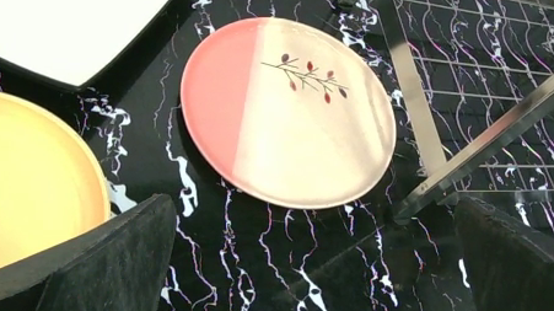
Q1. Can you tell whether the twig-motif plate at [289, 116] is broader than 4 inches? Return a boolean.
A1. true

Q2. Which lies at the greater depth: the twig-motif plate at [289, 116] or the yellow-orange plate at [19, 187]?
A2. the twig-motif plate

